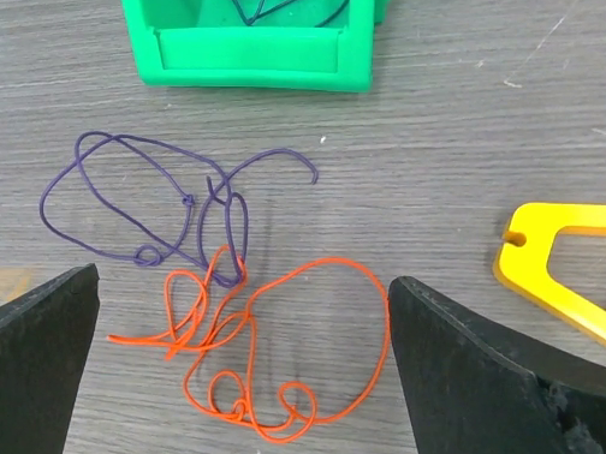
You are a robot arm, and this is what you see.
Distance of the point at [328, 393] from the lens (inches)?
9.5 inches
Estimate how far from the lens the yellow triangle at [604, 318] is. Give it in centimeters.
21.8 centimeters
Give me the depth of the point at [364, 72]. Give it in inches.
9.5 inches
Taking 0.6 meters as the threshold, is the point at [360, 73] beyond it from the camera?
nope
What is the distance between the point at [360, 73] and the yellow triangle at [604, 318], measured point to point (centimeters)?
14.4 centimeters
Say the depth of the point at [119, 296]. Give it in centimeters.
27.0 centimeters
